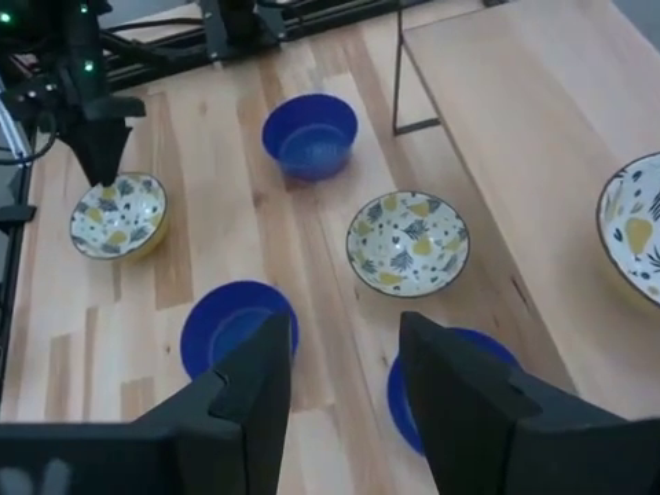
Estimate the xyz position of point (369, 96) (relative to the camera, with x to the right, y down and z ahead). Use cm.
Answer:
(5.2, -20.6, 61.6)

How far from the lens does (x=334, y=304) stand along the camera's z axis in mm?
477

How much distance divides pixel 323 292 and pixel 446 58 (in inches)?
10.29

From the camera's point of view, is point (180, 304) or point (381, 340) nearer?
point (381, 340)

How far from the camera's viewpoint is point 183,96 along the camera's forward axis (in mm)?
661

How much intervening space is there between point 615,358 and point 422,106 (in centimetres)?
40.6

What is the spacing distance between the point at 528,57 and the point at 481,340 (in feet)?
0.863

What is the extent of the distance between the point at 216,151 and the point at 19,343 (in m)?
0.334

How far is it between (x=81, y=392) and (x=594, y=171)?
52.4 centimetres

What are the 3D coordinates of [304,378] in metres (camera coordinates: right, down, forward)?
(-0.026, 0.130, 0.443)

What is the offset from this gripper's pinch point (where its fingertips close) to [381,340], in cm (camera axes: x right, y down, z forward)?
(4.7, 7.4, 34.3)

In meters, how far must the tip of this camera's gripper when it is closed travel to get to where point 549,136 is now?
0.333

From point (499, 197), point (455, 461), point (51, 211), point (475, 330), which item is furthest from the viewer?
point (51, 211)

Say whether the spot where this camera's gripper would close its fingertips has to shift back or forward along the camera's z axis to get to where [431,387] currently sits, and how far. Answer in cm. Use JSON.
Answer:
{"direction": "back", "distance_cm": 2.3}

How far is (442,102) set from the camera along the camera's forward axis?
1.321 ft

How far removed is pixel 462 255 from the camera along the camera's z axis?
0.432 m

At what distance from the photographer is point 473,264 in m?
0.482

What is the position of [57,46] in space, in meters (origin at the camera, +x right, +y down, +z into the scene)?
(-0.288, -0.212, 0.451)

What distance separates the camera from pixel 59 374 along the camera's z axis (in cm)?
47.0

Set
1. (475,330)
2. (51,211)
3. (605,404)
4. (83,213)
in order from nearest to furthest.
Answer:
1. (605,404)
2. (475,330)
3. (83,213)
4. (51,211)

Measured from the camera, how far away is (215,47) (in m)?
0.666

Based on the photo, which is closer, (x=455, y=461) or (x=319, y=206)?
(x=455, y=461)

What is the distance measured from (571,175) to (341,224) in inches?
9.60

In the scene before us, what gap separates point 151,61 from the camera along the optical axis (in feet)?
2.178

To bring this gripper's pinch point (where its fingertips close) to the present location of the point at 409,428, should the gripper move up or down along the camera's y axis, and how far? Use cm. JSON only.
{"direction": "down", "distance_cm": 13.9}

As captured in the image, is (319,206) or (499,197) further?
(319,206)

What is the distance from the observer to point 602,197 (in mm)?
279
